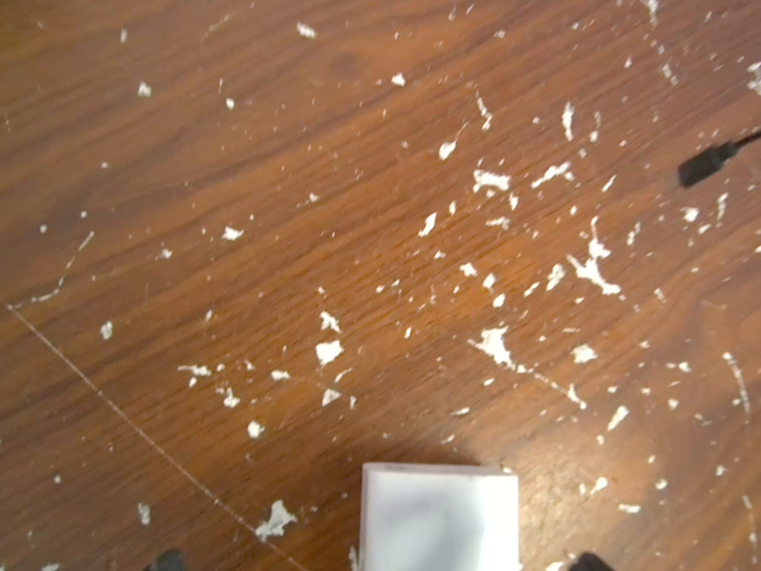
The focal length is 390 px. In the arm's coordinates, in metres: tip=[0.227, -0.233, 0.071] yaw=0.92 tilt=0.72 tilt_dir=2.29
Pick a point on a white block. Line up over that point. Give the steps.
White block: pixel (441, 565)
Spot straight below the gripper: (360, 536)
Gap right in the picture ≈ 0.024 m
Gap up in the picture ≈ -0.007 m
Picture right, in the arm's axes = (cos(yaw), sin(yaw)) = (cos(0.92), sin(0.92)) = (0.606, 0.796)
Picture up, in the arm's axes = (-sin(yaw), cos(yaw)) = (-0.796, 0.606)
Move = gap right × picture right + gap up × picture up = 0.024 × (0.606, 0.796) + (-0.007) × (-0.796, 0.606) = (0.020, 0.015) m
Target = tip + move = (0.227, -0.233) + (0.020, 0.015) = (0.247, -0.218) m
Length of the move = √(0.020² + 0.015²) = 0.025 m
Lined up to begin with (within 0.02 m)? 0.025 ≥ 0.02, so no
